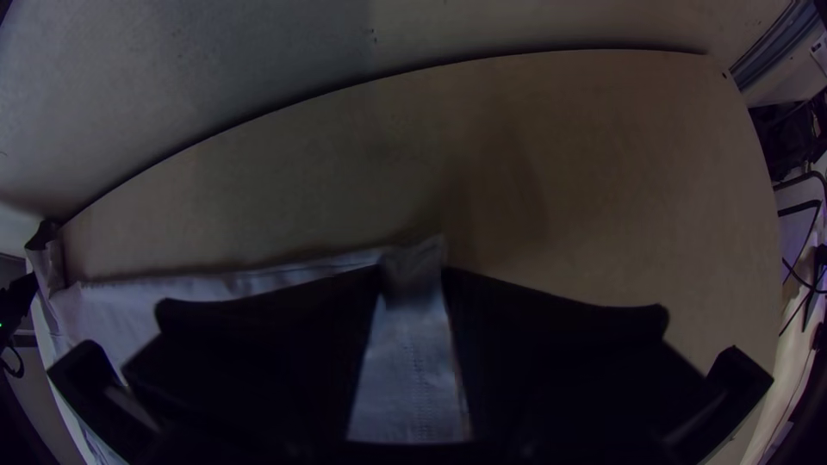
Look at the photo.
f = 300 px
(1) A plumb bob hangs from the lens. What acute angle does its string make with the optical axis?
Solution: approximately 7 degrees
